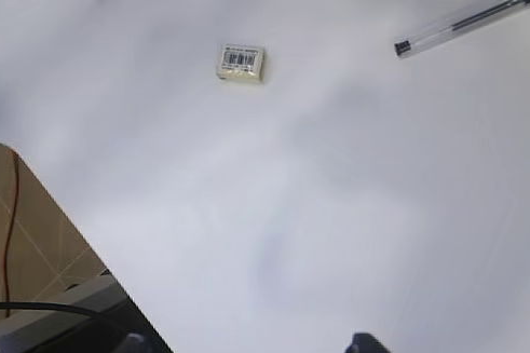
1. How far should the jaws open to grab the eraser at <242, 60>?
0.032 m
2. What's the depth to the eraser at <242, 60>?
0.377 m
